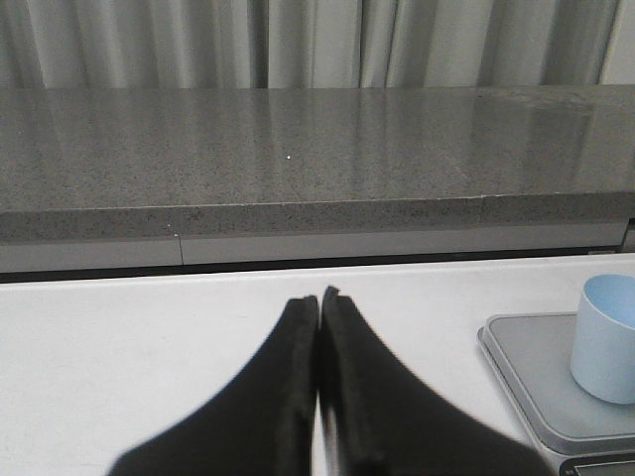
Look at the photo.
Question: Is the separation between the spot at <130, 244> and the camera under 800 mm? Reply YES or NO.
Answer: YES.

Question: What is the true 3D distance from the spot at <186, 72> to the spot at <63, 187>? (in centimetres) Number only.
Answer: 58.0

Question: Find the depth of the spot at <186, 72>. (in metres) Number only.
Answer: 1.110

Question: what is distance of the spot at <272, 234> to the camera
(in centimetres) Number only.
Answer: 59.9

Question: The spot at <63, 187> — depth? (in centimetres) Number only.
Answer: 60.9

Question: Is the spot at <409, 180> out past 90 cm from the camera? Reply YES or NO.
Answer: NO.

